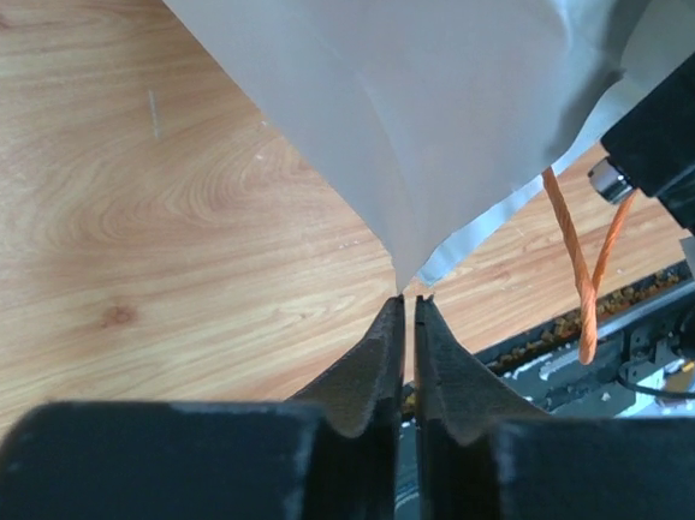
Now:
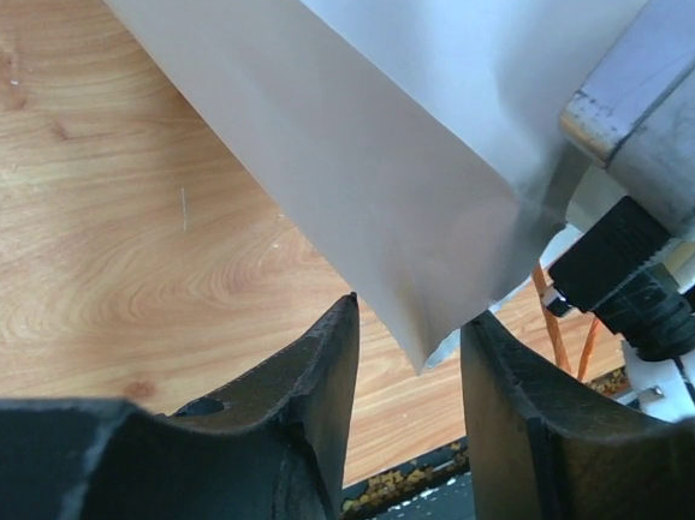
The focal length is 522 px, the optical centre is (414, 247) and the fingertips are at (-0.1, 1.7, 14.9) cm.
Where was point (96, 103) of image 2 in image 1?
out of view
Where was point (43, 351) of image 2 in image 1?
[8, 274]
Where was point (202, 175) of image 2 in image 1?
[172, 76]
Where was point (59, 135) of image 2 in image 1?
out of view
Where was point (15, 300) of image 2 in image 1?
out of view
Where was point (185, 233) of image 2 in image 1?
[157, 142]
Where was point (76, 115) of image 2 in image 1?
out of view
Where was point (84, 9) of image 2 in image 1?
out of view
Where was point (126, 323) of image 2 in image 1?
[99, 243]
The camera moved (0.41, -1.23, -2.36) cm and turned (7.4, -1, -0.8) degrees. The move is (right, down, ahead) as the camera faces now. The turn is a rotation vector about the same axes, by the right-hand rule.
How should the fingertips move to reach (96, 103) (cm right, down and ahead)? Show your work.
In image 1: out of view, so can't triangulate
Depth by eye ≈ 25.3 cm
Right of the camera ≈ -15.6 cm
Down from the camera ≈ -7.1 cm
Offset = (right, down, depth) - fingertips = (-15.6, -7.1, 25.3) - (-0.1, 1.7, 14.9) = (-15.5, -8.8, 10.4) cm
Between the fingers? no
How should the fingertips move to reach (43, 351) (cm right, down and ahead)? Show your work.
In image 1: (8, 274)
Lens distortion: small
With the camera's turn undone = (8, 274) rotated by (-7.4, 1, 0.8) degrees = (16, 336)
Shift in x = 16 - 43 = -27 px
Pixels from centre = 16 - 414 = -398 px
Depth = (focal length × move right - pixels from centre × move ahead) / shift = (522 × 0.41 - (-398) × (-2.36)) / (-27) = (214.02 - 939.28) / (-27) = -725.26 / (-27) = 26.9 cm
Right of the camera ≈ -19.4 cm
Down from the camera ≈ 5.4 cm
Offset = (right, down, depth) - fingertips = (-19.4, 5.4, 26.9) - (-0.1, 1.7, 14.9) = (-19.3, 3.7, 12.0) cm
Between the fingers? no
